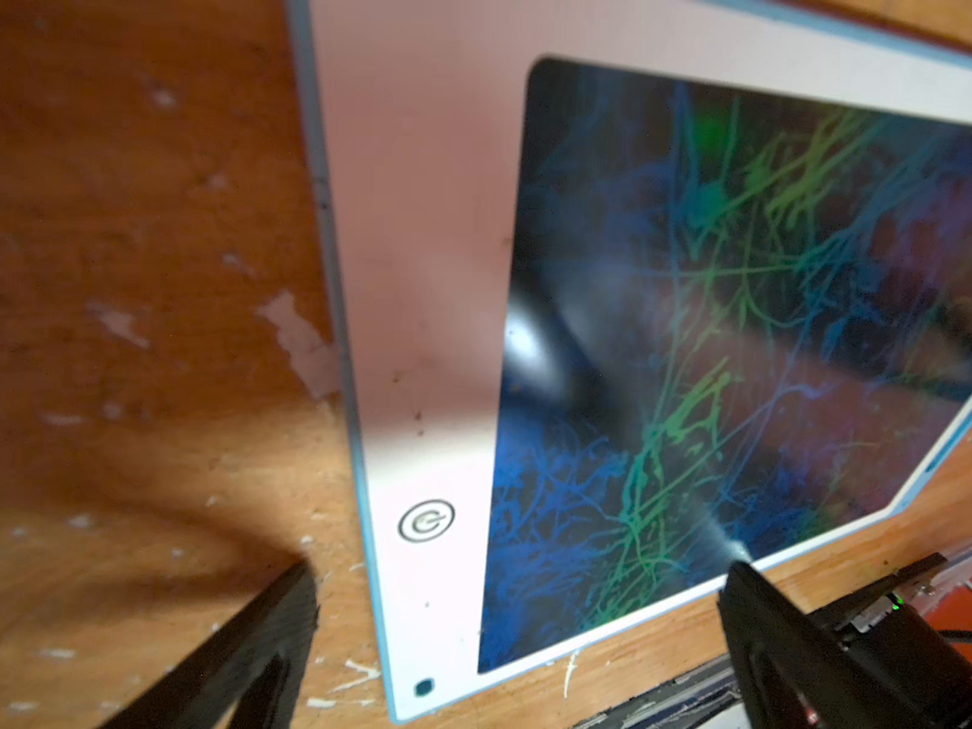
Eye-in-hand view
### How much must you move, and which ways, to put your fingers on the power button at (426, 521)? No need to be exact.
2 cm left, 1 cm up and 1 cm forward

